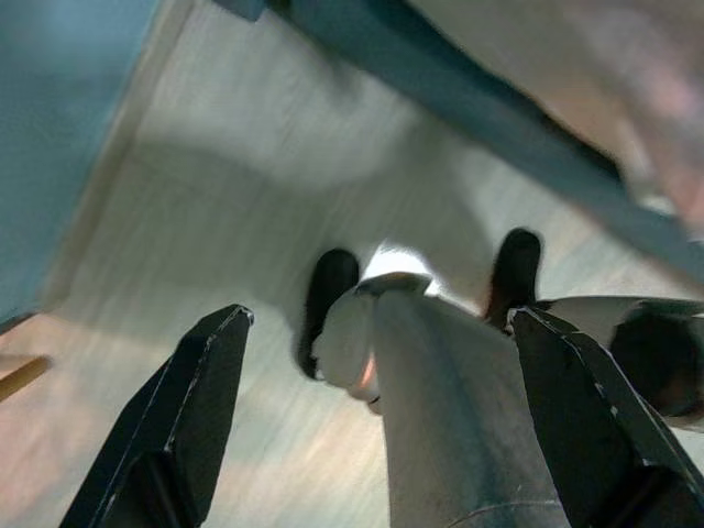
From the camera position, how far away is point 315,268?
2.071 ft

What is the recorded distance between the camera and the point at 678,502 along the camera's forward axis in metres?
0.063

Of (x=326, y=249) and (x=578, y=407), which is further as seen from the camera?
(x=326, y=249)

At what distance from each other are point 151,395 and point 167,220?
578mm

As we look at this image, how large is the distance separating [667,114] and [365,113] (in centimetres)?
43.5

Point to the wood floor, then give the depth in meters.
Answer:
(198, 242), 0.612 meters

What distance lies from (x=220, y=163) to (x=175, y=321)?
0.743 ft

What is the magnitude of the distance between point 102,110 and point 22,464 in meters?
0.495

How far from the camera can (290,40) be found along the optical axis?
59.5 centimetres

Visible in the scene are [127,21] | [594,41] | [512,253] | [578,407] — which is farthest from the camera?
[512,253]

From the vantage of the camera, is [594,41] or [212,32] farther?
[212,32]

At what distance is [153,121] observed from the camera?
1.933 feet

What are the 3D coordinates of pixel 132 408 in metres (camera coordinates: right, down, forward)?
(-0.036, 0.024, 0.072)

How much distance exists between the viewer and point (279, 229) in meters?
0.622

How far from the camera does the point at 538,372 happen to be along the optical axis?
0.325 ft

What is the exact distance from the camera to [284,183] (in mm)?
615

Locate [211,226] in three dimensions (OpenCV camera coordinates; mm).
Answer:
(-195, -48, 612)

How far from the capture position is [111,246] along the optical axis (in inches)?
23.59
